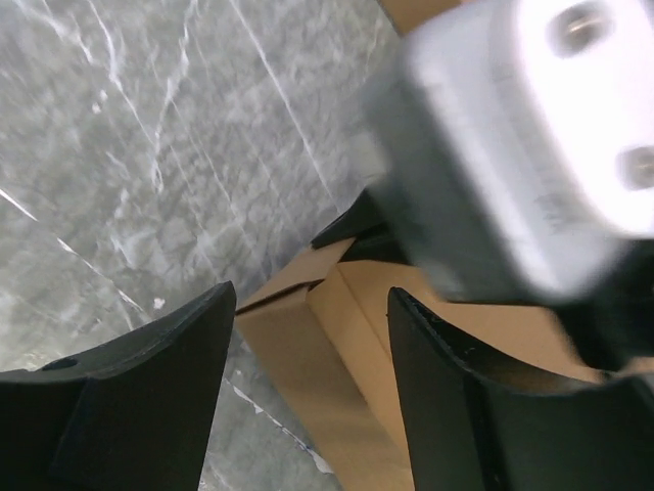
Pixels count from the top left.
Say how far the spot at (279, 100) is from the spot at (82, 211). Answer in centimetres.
Best guess: 15.5 cm.
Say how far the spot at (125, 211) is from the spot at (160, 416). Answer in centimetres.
Best guess: 17.4 cm.
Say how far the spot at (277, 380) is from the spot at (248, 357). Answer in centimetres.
Best guess: 5.9 cm.
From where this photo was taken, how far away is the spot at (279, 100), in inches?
I'd estimate 11.7 in.
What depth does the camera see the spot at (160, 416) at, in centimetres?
Somewhere near 8.6 cm.
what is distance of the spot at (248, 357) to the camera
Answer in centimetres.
It's about 24.1 cm away.
